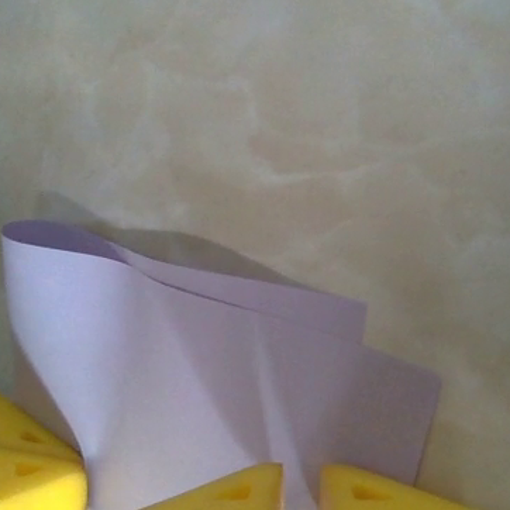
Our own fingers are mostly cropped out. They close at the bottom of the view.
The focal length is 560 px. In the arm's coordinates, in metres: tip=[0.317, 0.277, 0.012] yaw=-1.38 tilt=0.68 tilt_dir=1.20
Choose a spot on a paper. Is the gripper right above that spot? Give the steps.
Paper: pixel (204, 375)
Spot straight below the gripper: (314, 485)
Offset right in the picture ≈ -0.023 m
Offset up in the picture ≈ 0.016 m
Picture right, in the arm's axes = (cos(yaw), sin(yaw)) = (cos(-1.38), sin(-1.38)) = (0.190, -0.982)
Picture up, in the arm's axes = (-sin(yaw), cos(yaw)) = (0.982, 0.190)
Move = offset right × picture right + offset up × picture up = -0.023 × (0.190, -0.982) + 0.016 × (0.982, 0.190) = (0.011, 0.026) m
Goal = tip + move = (0.317, 0.277) + (0.011, 0.026) = (0.328, 0.303) m
Length of the move = √(0.011² + 0.026²) = 0.028 m
Lined up (within 0.02 m)? 0.028 ≥ 0.02, so no
